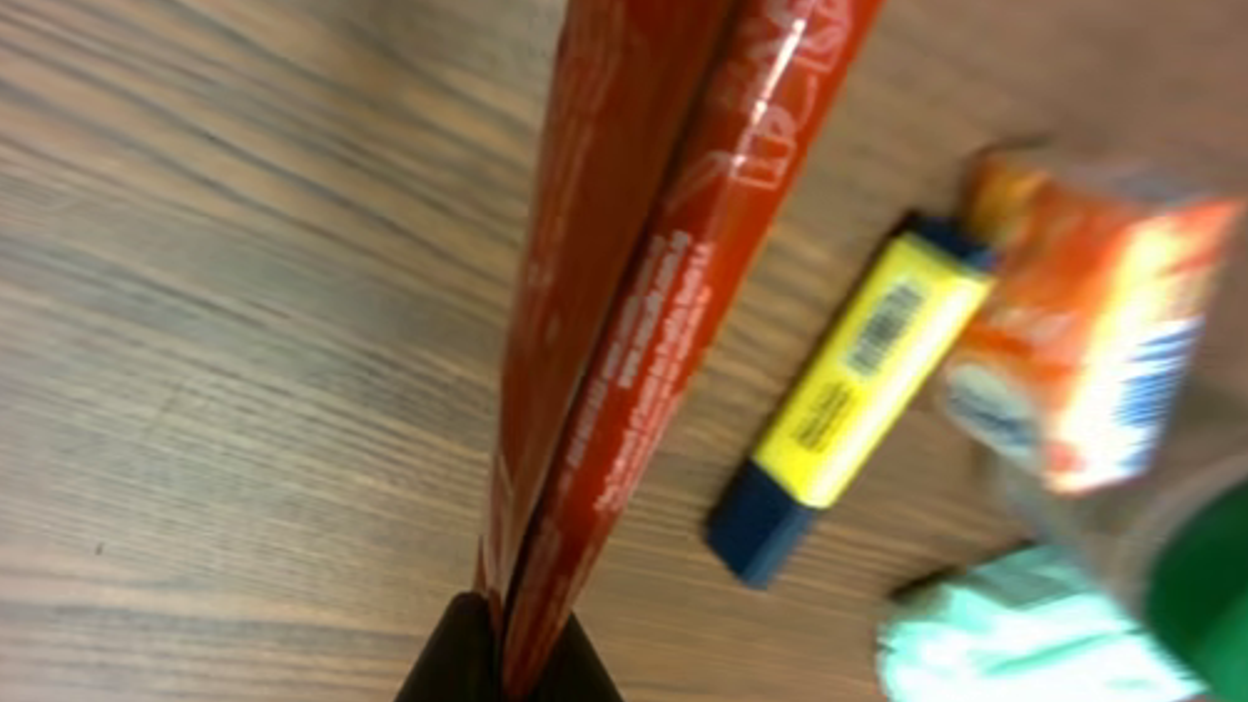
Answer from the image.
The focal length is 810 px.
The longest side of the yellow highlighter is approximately 11 centimetres.
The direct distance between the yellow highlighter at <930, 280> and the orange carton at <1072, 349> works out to 3 centimetres.
